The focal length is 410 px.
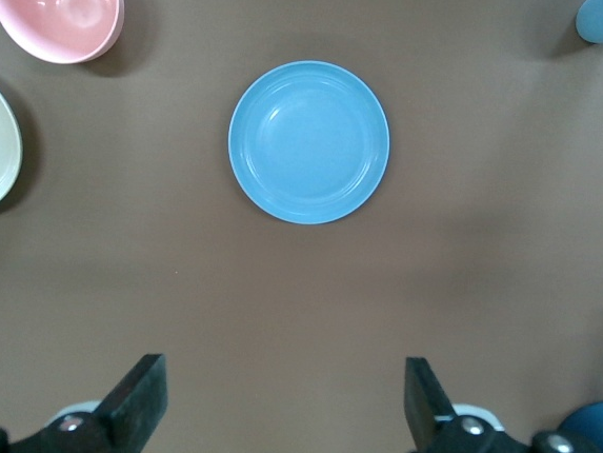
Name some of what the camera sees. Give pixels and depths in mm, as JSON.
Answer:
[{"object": "blue dish", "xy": [308, 141], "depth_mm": 520}]

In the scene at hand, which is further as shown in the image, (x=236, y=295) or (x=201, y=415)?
(x=201, y=415)

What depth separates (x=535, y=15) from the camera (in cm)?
47.9

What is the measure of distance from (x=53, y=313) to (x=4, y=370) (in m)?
0.122

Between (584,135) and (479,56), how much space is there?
0.175 meters

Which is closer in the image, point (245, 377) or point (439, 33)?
point (439, 33)

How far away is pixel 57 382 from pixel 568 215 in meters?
0.769

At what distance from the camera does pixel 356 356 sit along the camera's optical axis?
59.3 cm

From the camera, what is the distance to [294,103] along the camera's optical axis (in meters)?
0.508

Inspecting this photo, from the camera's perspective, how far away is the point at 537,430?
0.616 metres

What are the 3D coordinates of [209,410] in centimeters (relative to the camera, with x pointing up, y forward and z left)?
(-27.6, 62.1, 13.7)

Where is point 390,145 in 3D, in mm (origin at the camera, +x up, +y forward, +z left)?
(104, 522, -116)

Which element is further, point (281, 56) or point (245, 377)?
point (245, 377)

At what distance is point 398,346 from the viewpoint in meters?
0.588

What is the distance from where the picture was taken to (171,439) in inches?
25.00

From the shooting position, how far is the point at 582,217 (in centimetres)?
53.6

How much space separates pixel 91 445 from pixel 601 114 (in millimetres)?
627

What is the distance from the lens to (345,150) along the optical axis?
0.520 m
